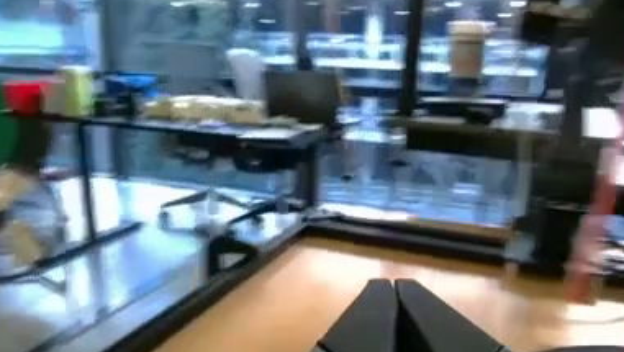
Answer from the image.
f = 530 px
> Figure out the depth difference between point column 246, row 198 and the closer point column 77, row 277
In centimetres, please. Don't use digits.
one hundred six centimetres
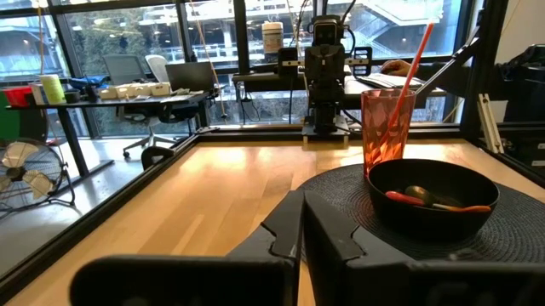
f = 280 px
> Figure out the depth difference between point column 139, row 132 and the closer point column 22, row 119
In centimetres, please. Don't use digits.
eighty-nine centimetres
